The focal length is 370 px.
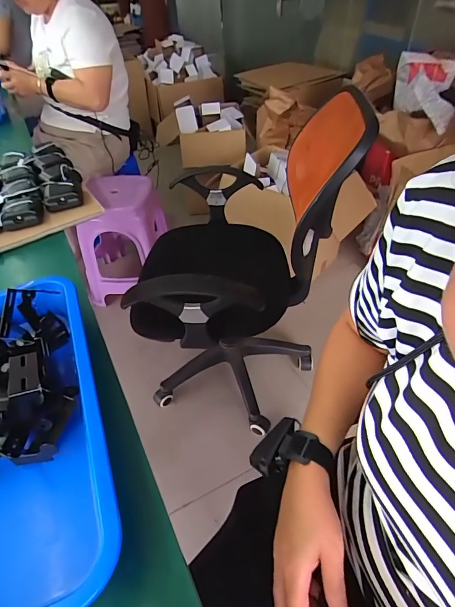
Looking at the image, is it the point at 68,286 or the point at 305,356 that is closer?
the point at 68,286

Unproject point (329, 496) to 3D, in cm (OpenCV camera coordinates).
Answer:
(10.2, 19.3, 36.7)

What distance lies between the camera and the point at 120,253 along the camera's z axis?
1837 mm

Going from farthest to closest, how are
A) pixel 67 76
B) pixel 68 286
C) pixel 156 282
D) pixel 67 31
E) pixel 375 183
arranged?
pixel 375 183
pixel 67 76
pixel 67 31
pixel 156 282
pixel 68 286

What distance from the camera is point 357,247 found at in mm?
1789

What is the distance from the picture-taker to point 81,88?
4.253ft

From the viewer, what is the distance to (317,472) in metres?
0.38

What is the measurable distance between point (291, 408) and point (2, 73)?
5.316 feet

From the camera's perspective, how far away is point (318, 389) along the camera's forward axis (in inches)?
17.55

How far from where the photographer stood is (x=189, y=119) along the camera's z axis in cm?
182.2

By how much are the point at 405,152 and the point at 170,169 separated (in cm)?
106.2

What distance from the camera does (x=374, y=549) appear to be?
359 mm

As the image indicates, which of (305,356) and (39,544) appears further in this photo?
(305,356)

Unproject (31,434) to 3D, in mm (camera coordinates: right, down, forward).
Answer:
(-194, 130, 361)

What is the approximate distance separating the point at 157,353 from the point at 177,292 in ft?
2.42

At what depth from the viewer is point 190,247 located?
1195mm

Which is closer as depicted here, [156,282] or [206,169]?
[156,282]

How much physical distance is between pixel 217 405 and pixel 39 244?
0.78 m

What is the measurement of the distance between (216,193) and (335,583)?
1061 mm

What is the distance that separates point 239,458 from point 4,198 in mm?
908

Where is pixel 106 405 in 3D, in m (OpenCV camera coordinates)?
(-0.140, 0.117, 0.422)

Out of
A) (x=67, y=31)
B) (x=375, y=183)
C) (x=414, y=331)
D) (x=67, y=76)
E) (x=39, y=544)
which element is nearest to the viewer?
(x=414, y=331)

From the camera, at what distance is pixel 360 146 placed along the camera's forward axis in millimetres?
635
